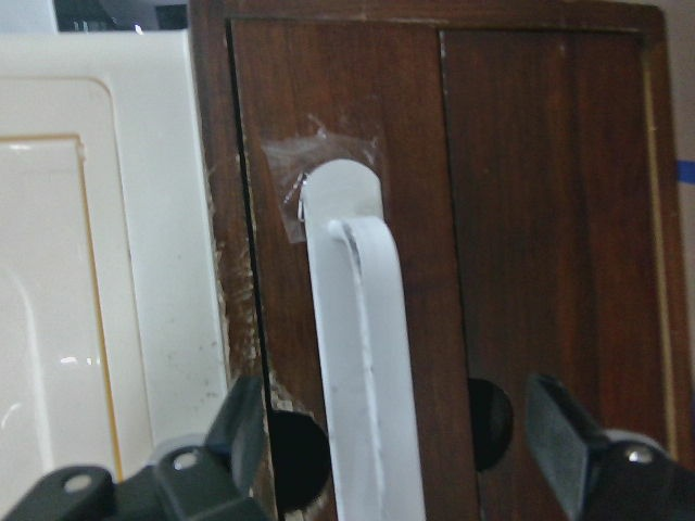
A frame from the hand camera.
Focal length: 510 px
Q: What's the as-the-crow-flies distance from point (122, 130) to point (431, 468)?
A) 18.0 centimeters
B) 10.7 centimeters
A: A
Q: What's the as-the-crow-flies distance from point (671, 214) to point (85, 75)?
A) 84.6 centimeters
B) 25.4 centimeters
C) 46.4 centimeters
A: B
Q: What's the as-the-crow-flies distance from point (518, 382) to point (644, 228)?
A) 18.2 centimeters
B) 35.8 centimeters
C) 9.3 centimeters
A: C
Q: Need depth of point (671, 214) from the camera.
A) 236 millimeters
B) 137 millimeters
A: A
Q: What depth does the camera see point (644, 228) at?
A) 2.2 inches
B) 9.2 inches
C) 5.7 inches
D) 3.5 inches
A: B
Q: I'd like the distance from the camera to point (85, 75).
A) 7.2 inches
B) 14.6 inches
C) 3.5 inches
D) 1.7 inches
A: A
